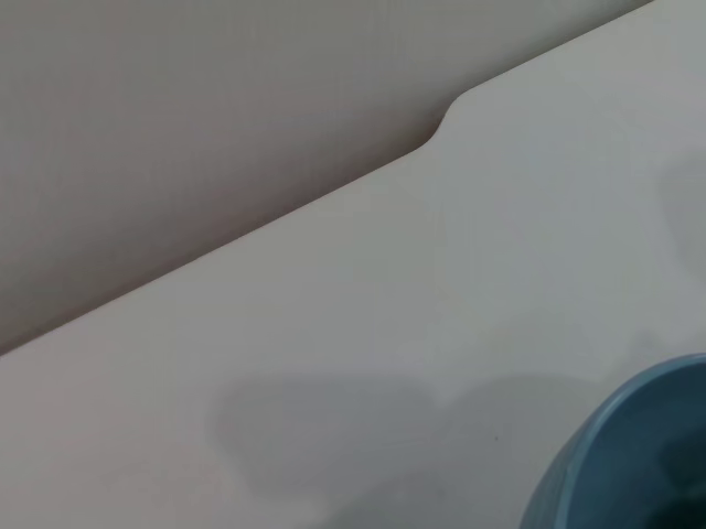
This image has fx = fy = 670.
**Question:** Taking the point at <135, 386> as the reference, how far behind it is the notch at <441, 120> in depth, in centimeters? Round it. Leave out the unit.
**Answer:** 13

**Question:** the point at <687, 111> further from lens than the point at <432, 475>
**Answer:** Yes

**Question:** Checking: how far is the point at <117, 396> from my camera right now, in centimeters? Round it. Leave out the unit.
**Answer:** 34

